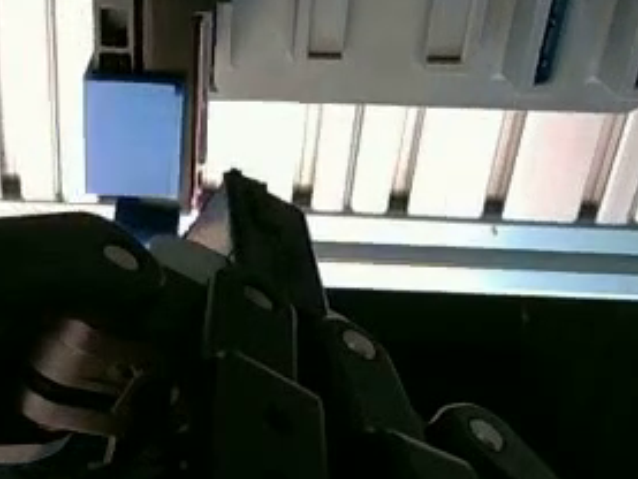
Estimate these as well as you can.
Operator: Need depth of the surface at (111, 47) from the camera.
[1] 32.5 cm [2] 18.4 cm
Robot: [2]
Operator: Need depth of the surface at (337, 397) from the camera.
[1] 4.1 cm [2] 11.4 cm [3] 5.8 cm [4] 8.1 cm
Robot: [2]
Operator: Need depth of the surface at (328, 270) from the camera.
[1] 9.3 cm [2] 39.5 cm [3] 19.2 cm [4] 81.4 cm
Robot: [2]
